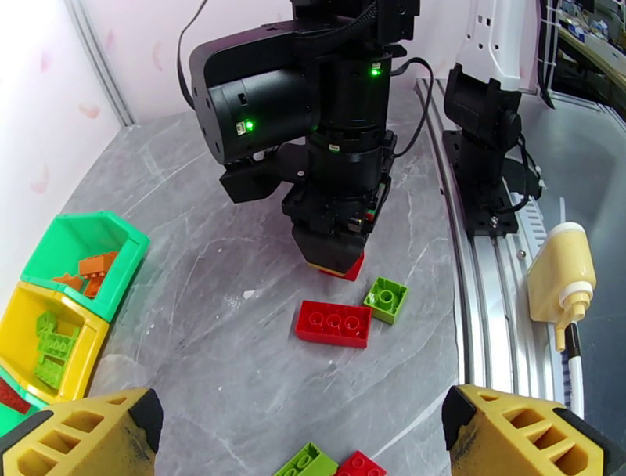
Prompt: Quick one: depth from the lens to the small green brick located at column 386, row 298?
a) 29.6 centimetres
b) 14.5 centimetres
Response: a)

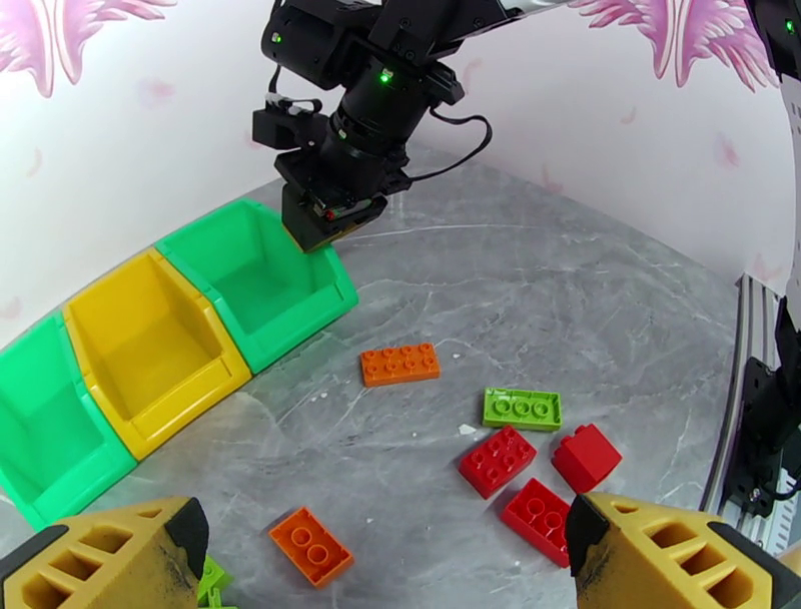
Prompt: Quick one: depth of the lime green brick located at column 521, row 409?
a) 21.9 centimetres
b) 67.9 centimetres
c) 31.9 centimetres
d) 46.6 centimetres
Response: c)

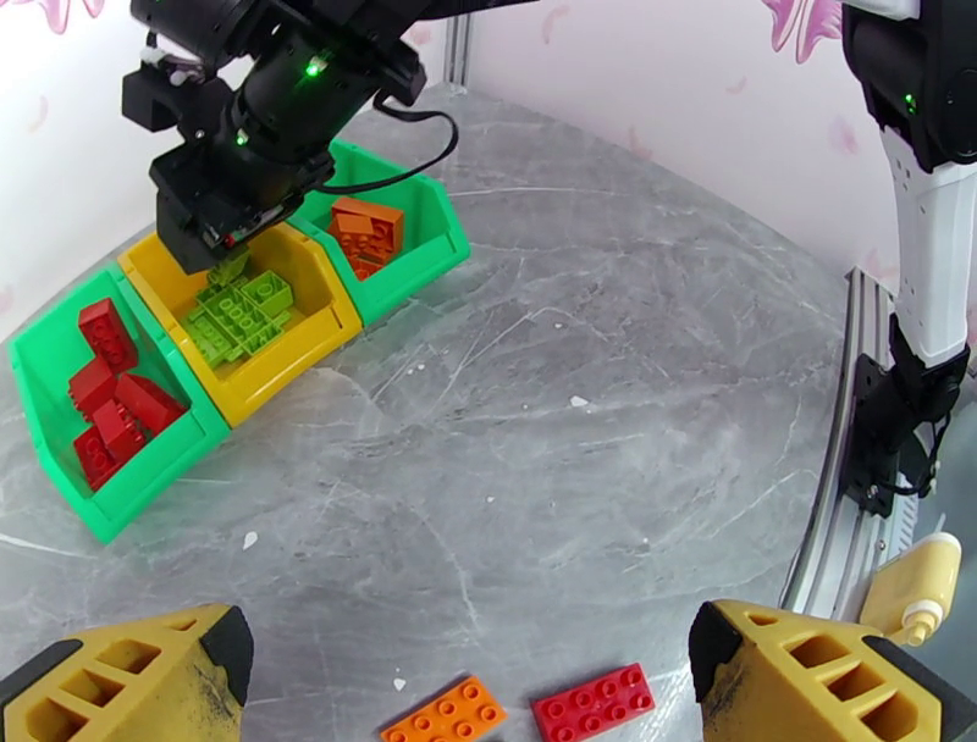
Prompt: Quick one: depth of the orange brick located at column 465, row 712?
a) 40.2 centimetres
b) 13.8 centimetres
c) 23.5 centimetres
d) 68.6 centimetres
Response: c)

